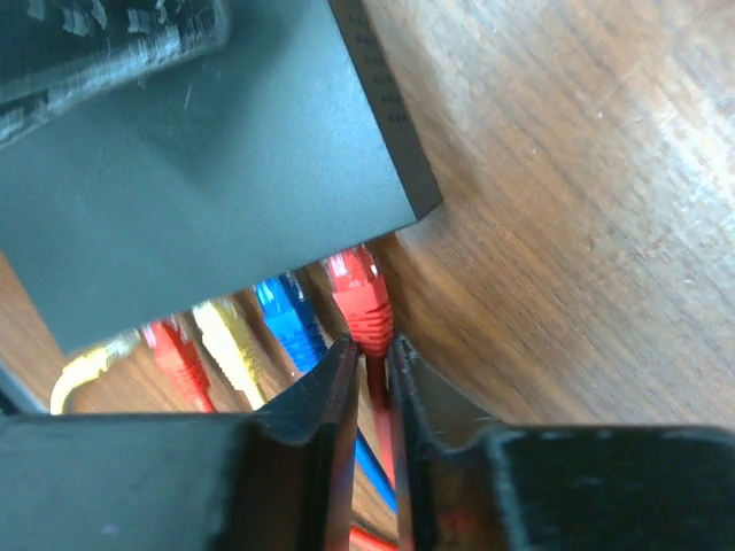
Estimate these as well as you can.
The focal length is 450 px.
Tell me whether the red connector at pixel [175, 350] sits left of the fingers. Return a boolean. True
fingers to the yellow plug at pixel [225, 333] how far
Give it in mm. roughly 50 mm
